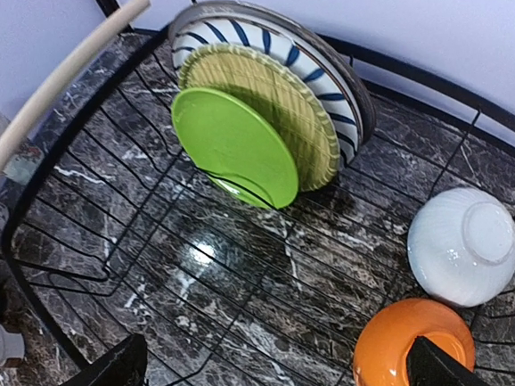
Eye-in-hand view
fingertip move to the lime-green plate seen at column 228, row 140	left 47 mm, up 18 mm, forward 222 mm
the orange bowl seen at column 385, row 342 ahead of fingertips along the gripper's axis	86 mm
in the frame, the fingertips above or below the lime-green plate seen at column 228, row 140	below
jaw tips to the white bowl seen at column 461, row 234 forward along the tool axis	124 mm
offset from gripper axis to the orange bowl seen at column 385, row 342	right 86 mm, down 107 mm
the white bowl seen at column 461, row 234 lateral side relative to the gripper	right
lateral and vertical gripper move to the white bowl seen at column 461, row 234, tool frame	right 151 mm, down 30 mm
